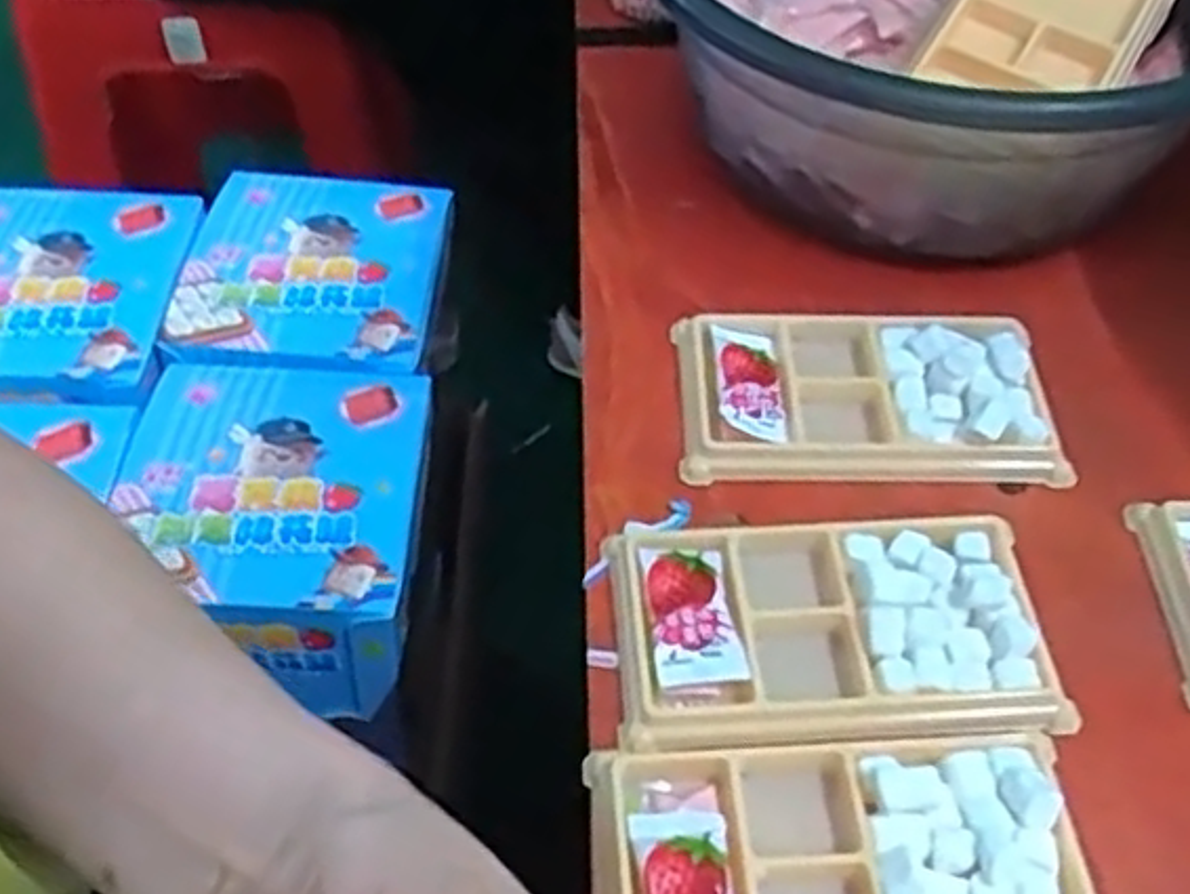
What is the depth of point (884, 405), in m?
0.43
